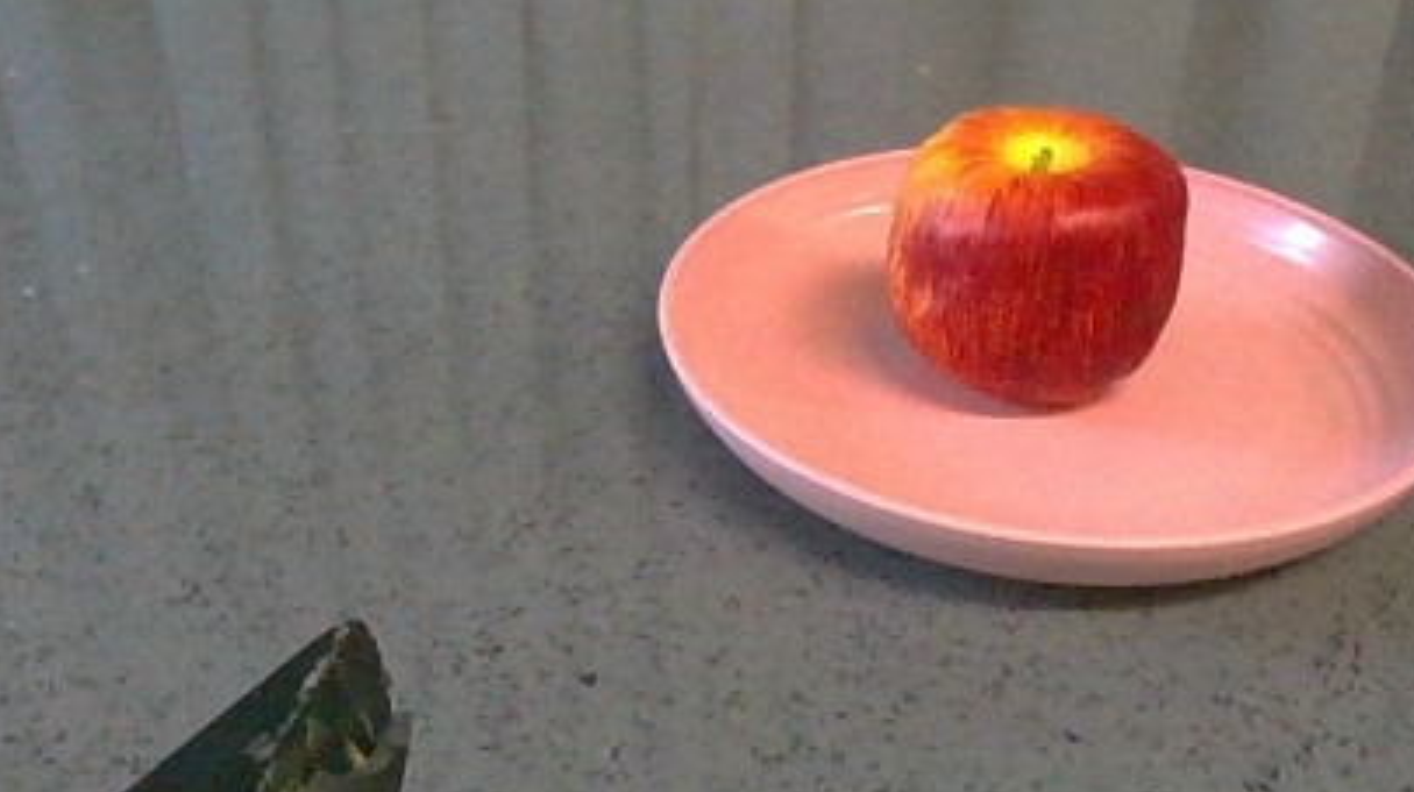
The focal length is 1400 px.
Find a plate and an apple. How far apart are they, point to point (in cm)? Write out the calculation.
Plate: pixel (1314, 437), depth ≈ 33.3 cm
Apple: pixel (1035, 256), depth ≈ 30.7 cm
Offset in the image plane ≈ 8.2 cm
Depth offset = 33.3 − 30.7 = 2.6 cm
Straight-line distance = √(offset in the image plane² + depth offset²) = √(8.2² + 2.6²) = 8.6 cm
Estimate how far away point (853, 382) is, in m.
0.35
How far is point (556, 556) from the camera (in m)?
0.30
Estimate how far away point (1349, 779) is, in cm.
24.9
